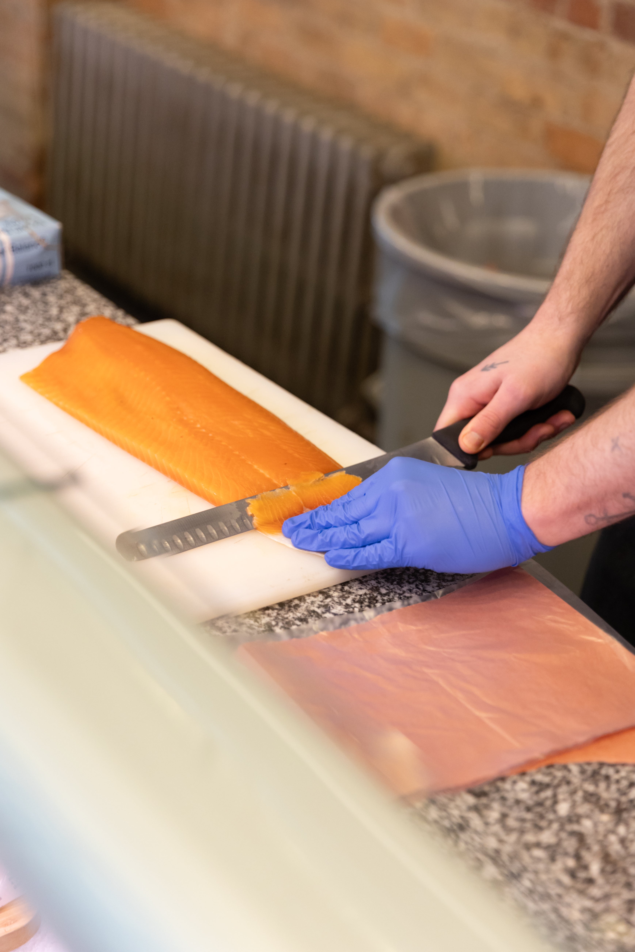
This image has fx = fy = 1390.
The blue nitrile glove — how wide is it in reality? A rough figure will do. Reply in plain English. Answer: The breadth of the blue nitrile glove is about 87 mm.
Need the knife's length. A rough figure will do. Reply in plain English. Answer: Tip to tip, the knife measures about 407 mm.
